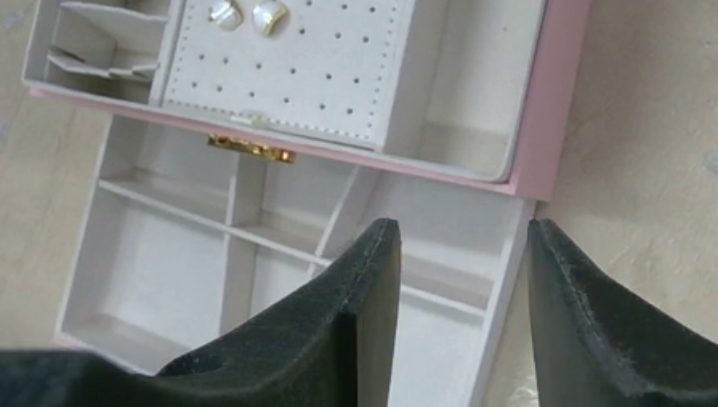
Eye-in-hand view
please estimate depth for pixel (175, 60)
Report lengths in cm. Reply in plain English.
Looking through the camera, pixel (175, 60) is about 30.4 centimeters away.
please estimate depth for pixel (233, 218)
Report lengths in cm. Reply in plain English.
Looking through the camera, pixel (233, 218) is about 34.3 centimeters away.
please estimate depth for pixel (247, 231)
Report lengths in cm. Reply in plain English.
Looking through the camera, pixel (247, 231) is about 34.1 centimeters away.
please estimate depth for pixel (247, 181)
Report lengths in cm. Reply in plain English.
Looking through the camera, pixel (247, 181) is about 35.1 centimeters away.
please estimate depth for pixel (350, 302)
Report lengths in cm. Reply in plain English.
Looking through the camera, pixel (350, 302) is about 9.9 centimeters away.
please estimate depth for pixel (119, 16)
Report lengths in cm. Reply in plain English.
Looking through the camera, pixel (119, 16) is about 32.1 centimeters away.
